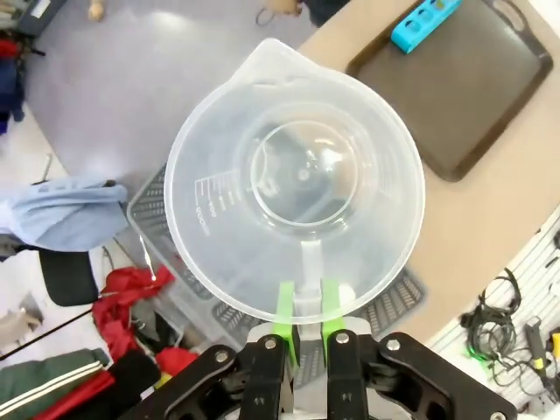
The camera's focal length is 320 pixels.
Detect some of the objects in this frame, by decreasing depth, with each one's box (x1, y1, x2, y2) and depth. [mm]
gray plastic basket: [128, 167, 424, 386], 1627 mm
red cloth: [92, 265, 173, 361], 1526 mm
red cloth: [156, 347, 198, 376], 1499 mm
black cable: [255, 7, 276, 27], 1431 mm
light blue cloth: [0, 178, 128, 252], 1241 mm
red cloth: [34, 371, 115, 420], 954 mm
black cable: [460, 268, 522, 361], 663 mm
black cable: [492, 347, 558, 397], 636 mm
dark baking tray: [346, 0, 553, 181], 498 mm

